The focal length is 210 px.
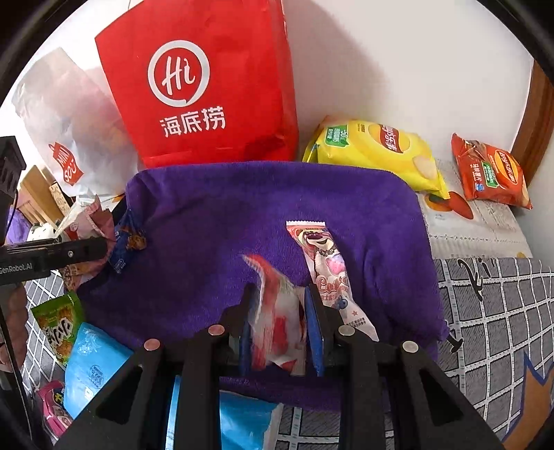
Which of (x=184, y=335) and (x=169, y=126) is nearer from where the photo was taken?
(x=184, y=335)

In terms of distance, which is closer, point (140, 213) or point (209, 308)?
point (209, 308)

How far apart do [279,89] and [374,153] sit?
5.08 inches

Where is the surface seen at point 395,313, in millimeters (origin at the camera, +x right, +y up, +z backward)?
(77, -53, -123)

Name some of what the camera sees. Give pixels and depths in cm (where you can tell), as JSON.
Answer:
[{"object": "small blue wrapper", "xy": [126, 242], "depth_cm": 18.8}, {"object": "long pink bear snack stick", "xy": [325, 273], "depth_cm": 14.3}, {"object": "purple towel", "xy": [207, 207], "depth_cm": 23.1}, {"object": "white shopping bag", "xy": [69, 121]}, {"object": "red paper bag", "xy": [207, 86], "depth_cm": 17.3}]

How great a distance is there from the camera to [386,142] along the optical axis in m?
0.229

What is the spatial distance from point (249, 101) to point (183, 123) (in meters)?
0.089

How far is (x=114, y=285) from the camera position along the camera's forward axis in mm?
173

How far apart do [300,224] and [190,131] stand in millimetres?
174

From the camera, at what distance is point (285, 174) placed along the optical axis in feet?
0.724

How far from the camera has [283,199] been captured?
0.733ft

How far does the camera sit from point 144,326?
5.68 inches

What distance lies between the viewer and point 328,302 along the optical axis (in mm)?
130

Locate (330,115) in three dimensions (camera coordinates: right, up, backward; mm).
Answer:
(74, 182, -281)

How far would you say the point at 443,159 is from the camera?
28.1 cm

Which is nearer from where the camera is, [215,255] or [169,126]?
[215,255]

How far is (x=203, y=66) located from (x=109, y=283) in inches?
9.85

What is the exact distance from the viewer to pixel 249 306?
8.8cm
